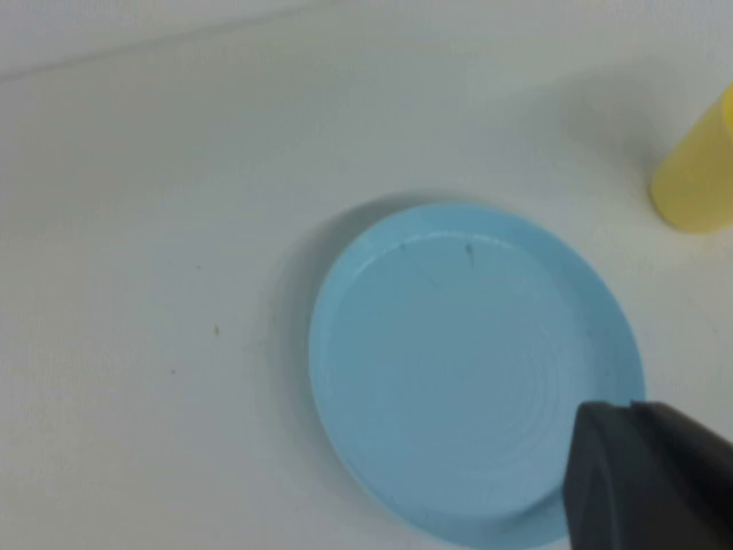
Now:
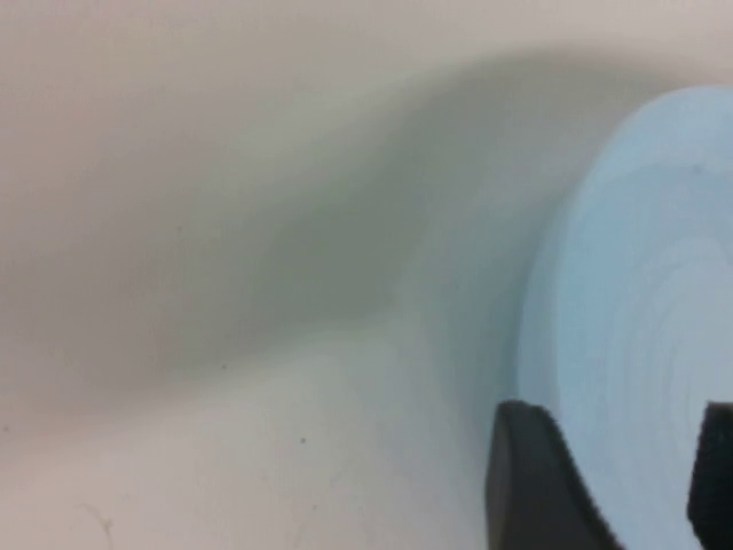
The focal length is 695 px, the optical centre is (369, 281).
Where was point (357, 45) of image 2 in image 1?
[344, 144]
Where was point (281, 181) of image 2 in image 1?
[315, 213]
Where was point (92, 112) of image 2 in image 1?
[227, 197]
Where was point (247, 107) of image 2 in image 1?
[295, 183]
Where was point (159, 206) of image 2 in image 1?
[262, 232]
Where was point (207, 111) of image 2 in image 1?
[277, 188]
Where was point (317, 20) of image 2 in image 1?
[322, 137]
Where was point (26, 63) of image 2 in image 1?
[197, 182]
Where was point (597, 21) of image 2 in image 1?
[477, 105]
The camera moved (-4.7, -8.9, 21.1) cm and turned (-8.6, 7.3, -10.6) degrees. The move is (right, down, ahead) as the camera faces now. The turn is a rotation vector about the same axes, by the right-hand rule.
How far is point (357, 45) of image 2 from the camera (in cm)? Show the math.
Match in image 1: (344, 144)
Lens distortion: small
Without the rotation = (344, 144) rotated by (8.6, -7.3, 10.6) degrees = (289, 19)
Disparity in x = 289 - 357 = -68 px
Pixels from centre = 289 - 369 = -80 px
Depth = (focal length * move right - pixels from centre * move ahead) / disparity = (695 * (-4.7) - (-80) * 21.1) / (-68) = (-3266.5 - (-1688)) / (-68) = -1578.5 / (-68) = 23.2 cm
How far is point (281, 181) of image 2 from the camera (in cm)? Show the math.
Match in image 1: (315, 213)
Lens distortion: small
Without the rotation = (315, 213) rotated by (8.6, -7.3, 10.6) degrees = (246, 86)
Disparity in y = 86 - 181 = -95 px
Pixels from centre = 86 - 281 = -195 px
Depth = (focal length * move down - pixels from centre * move ahead) / disparity = (695 * (-8.9) - (-195) * 21.1) / (-95) = (-6185.5 - (-4114.5)) / (-95) = -2071 / (-95) = 21.8 cm
